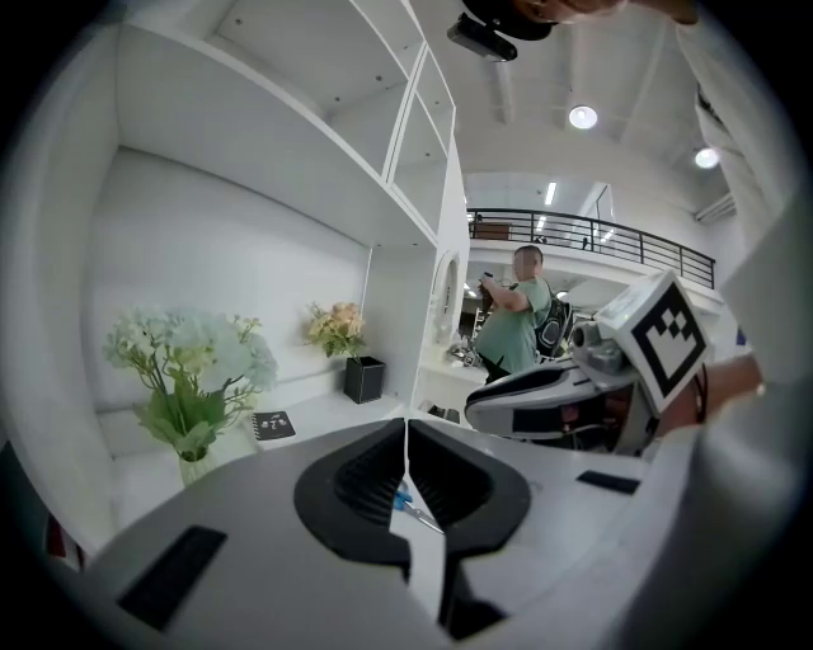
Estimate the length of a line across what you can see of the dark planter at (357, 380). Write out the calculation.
Physical size ≈ 11.7 cm
Opposite edges: (344, 380), (382, 380)
Size in the image = 382 - 344 = 38 px
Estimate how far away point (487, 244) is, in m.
3.872
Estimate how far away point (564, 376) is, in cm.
12.4
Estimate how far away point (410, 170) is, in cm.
55.8
